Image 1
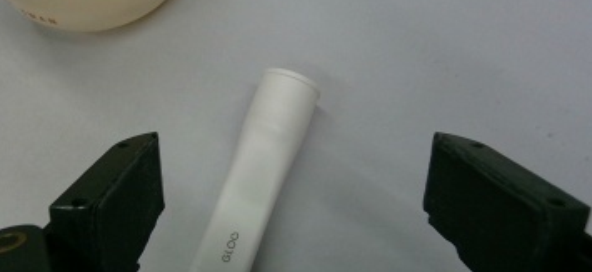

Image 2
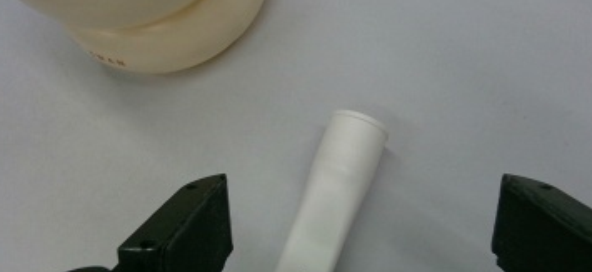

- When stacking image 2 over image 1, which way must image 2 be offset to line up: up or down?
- up
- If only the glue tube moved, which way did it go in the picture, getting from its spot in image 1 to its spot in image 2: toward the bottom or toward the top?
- toward the bottom
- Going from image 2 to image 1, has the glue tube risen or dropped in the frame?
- risen
